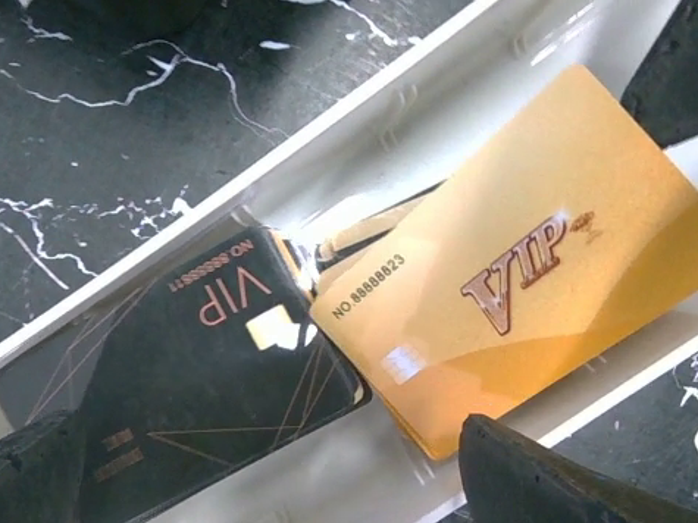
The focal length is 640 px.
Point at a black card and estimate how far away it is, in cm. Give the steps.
Position in the image: (200, 372)
Endpoints: (127, 293), (226, 475)
Size in the image = √((226 − 127)² + (475 − 293)²) = 207 px
Real size ≈ 5.5 cm
Distance = focal length × real size ÷ size in the image = 640 × 5.5 ÷ 207 = 17.0 cm
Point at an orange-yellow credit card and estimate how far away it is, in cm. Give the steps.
Position in the image: (567, 237)
Endpoints: (389, 405), (664, 155)
Size in the image = √((664 − 389)² + (405 − 155)²) = 372 px
Real size ≈ 8.9 cm
Distance = focal length × real size ÷ size in the image = 640 × 8.9 ÷ 372 = 15.3 cm
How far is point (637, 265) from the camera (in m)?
0.15
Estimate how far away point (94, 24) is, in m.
0.23
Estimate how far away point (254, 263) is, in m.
0.17
